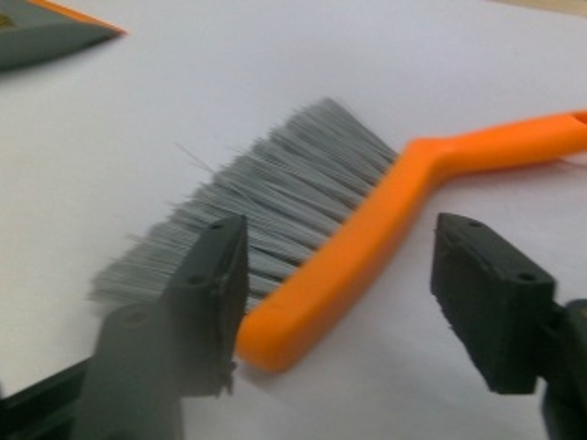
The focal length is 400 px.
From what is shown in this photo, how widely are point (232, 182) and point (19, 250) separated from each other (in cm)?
9.0

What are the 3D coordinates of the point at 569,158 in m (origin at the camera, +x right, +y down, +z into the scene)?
(0.128, -0.028, 0.179)

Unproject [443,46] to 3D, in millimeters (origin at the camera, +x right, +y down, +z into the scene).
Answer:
(100, -116, 263)

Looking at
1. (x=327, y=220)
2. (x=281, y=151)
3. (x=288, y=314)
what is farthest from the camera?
(x=281, y=151)

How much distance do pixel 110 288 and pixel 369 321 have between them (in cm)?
9.1

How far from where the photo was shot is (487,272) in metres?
0.072

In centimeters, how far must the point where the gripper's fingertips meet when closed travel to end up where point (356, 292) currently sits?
2.9

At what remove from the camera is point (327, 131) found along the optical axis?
20.0cm

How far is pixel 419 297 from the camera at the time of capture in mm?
137

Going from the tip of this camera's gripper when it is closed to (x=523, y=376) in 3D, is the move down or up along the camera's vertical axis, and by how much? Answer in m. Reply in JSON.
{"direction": "down", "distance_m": 0.022}

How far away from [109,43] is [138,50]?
0.031 m

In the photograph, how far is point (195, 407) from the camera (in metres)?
0.118

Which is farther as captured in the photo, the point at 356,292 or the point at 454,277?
the point at 356,292

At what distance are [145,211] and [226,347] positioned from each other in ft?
0.378

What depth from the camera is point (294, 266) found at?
0.458 feet

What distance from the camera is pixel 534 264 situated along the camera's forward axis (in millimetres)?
71

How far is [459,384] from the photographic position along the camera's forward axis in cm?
11.6

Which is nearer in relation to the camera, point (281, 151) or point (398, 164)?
point (398, 164)

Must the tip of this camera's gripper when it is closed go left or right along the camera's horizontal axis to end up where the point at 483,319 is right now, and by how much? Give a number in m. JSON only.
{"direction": "right", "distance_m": 0.024}

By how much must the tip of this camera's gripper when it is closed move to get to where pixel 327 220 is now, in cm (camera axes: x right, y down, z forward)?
(0.2, -0.6, 5.0)

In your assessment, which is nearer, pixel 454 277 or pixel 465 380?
pixel 454 277

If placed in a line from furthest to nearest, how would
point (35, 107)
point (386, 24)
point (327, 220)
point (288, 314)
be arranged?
1. point (386, 24)
2. point (35, 107)
3. point (327, 220)
4. point (288, 314)

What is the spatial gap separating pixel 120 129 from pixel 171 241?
9.3cm

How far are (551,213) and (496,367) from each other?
114 millimetres

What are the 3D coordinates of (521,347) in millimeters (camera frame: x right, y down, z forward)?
(40, 22, 69)

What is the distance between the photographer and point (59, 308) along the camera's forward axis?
0.474ft

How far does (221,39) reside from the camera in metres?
0.290
